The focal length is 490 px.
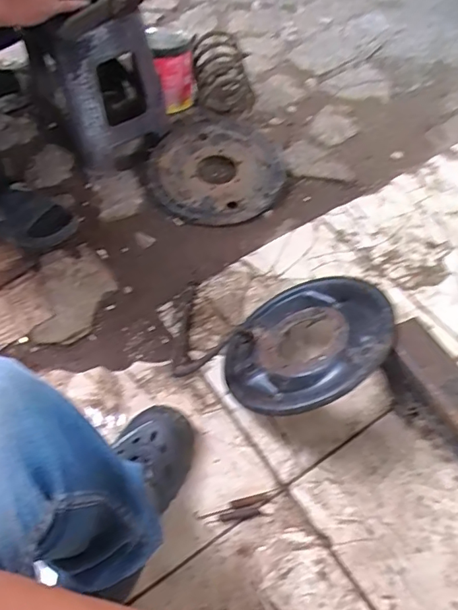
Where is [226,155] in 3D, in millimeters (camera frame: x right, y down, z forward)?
(-5, -345, 1131)

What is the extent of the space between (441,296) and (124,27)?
0.768 m

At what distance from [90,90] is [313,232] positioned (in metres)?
0.524

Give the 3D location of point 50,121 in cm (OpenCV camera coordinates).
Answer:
(-44.8, -46.1, 122.8)

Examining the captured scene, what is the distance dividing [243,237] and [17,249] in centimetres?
44.7

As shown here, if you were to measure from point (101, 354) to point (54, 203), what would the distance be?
369 millimetres

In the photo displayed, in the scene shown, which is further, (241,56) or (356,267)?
(241,56)

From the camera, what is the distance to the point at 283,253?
977mm

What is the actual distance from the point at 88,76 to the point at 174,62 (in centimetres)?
28.7

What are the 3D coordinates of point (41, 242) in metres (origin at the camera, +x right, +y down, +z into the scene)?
(-0.369, -0.123, 0.965)

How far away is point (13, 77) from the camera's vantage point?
3.952ft

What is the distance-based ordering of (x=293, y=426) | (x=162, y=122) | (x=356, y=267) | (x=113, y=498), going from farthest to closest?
1. (x=162, y=122)
2. (x=356, y=267)
3. (x=293, y=426)
4. (x=113, y=498)

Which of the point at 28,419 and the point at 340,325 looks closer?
the point at 28,419

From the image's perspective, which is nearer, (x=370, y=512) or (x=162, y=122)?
(x=370, y=512)

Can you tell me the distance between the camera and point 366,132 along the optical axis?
3.841 feet

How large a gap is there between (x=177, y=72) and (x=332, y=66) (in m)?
0.469

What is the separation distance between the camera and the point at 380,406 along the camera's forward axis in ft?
2.539

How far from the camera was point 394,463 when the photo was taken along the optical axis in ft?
2.374

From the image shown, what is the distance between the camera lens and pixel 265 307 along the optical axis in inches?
33.49

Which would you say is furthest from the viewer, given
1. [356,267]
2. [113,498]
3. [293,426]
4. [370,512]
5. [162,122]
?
[162,122]

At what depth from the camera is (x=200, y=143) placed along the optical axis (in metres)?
1.120

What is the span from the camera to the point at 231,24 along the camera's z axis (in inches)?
59.60

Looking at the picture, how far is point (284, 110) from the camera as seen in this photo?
123.5cm
